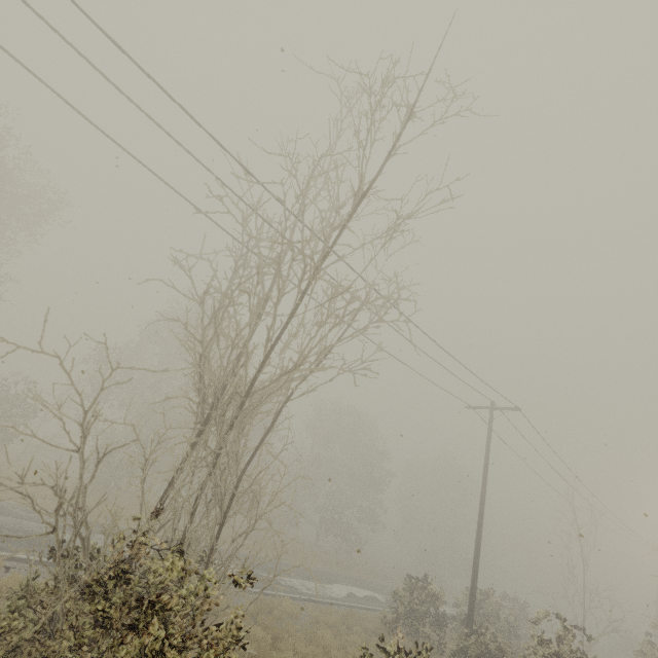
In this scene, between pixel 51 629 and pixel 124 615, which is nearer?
pixel 124 615

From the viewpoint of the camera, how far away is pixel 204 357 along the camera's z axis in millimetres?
8570

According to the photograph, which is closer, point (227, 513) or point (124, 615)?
point (124, 615)

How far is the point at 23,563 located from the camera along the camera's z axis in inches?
420

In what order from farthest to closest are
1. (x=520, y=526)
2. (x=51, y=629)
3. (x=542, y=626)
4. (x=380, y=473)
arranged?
1. (x=520, y=526)
2. (x=542, y=626)
3. (x=380, y=473)
4. (x=51, y=629)

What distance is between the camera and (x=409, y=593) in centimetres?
1698

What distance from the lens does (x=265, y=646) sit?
1088 cm

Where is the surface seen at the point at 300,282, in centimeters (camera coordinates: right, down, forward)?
(-61, -102, 715)

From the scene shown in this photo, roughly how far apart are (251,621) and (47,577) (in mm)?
7096

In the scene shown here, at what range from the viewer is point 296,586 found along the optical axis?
1870 cm

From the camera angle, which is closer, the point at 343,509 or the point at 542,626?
the point at 343,509

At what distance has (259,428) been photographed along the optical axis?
30109 millimetres

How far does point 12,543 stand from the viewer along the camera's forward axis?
11.4 meters

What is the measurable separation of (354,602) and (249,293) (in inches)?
875

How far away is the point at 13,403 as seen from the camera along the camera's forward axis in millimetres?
21266

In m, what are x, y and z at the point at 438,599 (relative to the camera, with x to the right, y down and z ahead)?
(5.31, 13.15, 15.97)

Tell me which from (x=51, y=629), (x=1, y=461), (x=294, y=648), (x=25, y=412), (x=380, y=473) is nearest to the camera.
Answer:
(x=51, y=629)
